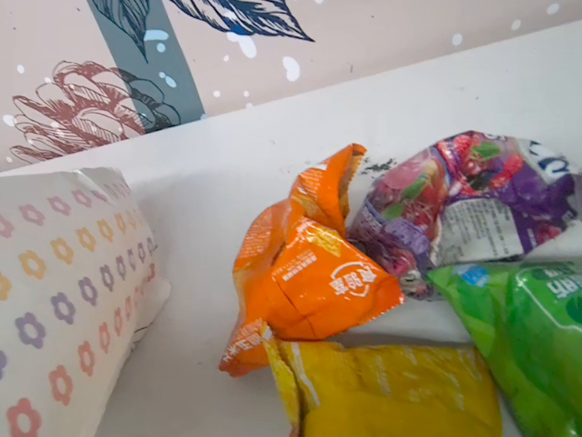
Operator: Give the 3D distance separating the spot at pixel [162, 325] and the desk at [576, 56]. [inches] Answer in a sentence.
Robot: They're about 16.2 inches apart.
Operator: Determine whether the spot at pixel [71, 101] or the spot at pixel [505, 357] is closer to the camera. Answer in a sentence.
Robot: The spot at pixel [505, 357] is closer.
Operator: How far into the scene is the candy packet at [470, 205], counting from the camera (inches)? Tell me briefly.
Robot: Maybe 11.3 inches.
